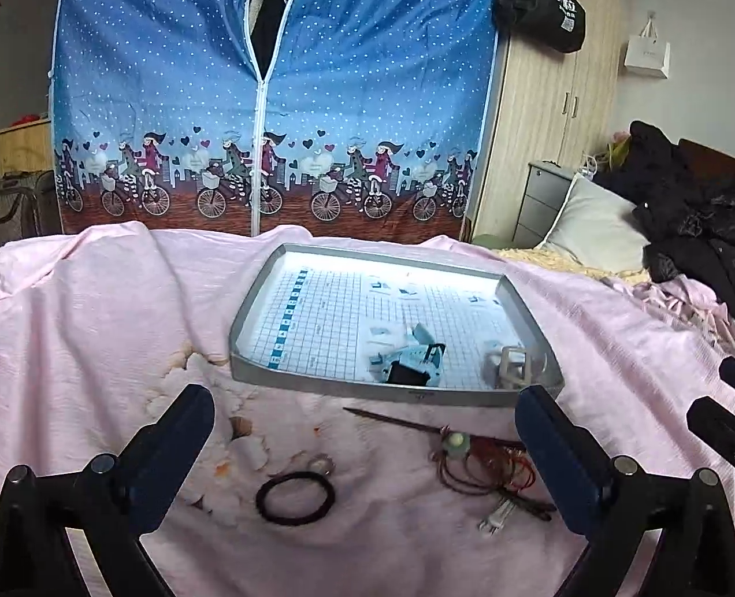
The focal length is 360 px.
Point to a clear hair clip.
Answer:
(513, 367)

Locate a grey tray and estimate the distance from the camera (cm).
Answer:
(250, 312), 38.2 cm

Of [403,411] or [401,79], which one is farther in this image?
[401,79]

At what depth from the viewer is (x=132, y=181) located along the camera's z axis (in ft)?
2.897

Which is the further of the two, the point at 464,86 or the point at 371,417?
the point at 464,86

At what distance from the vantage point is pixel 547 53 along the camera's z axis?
100.4 centimetres

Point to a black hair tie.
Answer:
(294, 500)

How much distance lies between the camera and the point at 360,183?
107.1cm

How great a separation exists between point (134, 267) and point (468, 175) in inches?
45.11

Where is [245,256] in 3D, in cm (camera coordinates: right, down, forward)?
(-18.6, -6.3, 51.6)

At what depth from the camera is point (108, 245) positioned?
42.2 centimetres

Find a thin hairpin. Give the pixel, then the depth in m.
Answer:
[389,418], 0.306 m

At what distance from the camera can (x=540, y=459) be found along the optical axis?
0.084 meters

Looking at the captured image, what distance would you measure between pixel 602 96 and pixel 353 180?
124.0cm

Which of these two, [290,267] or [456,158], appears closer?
[290,267]

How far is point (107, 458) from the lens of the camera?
0.202 feet

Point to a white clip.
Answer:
(496, 519)

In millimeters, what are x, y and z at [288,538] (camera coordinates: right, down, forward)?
(-50, 155, 185)

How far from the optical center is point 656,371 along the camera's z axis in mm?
370

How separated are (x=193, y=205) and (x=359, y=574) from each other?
1080 mm

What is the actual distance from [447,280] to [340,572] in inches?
17.11

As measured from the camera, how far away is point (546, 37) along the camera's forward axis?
882 mm

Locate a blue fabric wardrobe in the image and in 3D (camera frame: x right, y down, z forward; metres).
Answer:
(267,86), at (-0.286, -0.605, 0.860)
